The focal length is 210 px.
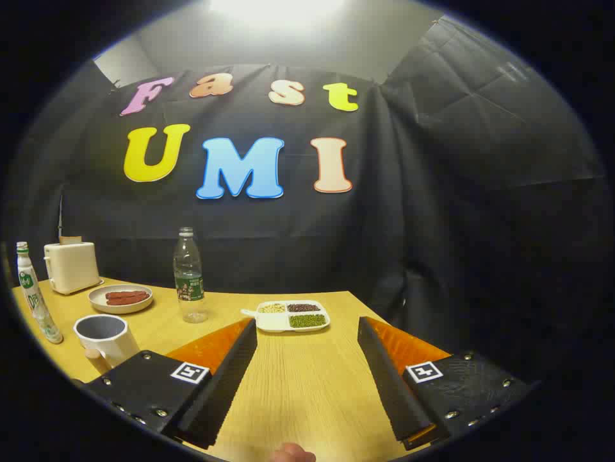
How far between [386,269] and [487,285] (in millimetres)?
480

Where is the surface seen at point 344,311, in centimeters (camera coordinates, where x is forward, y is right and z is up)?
(46.8, 8.9, -22.2)

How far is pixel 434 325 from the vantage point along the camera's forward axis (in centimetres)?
71.1

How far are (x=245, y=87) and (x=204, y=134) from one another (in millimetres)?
403

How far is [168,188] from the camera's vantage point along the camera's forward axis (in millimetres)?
703

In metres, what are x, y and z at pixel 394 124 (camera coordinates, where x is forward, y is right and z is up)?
(0.945, 0.470, 0.674)

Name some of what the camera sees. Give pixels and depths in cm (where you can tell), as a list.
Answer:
- slimmer bottle (33, 292)
- white cup (104, 337)
- cream toaster (70, 266)
- wooden table (293, 385): 19.9 cm
- clear plastic bottle (190, 276)

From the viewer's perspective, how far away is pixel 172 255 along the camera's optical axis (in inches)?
27.08

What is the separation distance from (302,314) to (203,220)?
572 mm

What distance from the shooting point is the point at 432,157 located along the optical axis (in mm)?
786

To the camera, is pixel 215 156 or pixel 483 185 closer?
pixel 483 185

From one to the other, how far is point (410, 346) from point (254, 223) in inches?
30.52

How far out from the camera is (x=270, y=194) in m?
0.84

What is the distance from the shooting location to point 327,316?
40.6cm

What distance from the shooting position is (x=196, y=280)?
0.40 metres

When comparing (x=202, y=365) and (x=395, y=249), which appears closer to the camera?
(x=202, y=365)

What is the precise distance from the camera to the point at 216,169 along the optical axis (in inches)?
30.51

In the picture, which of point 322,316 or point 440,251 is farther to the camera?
point 440,251
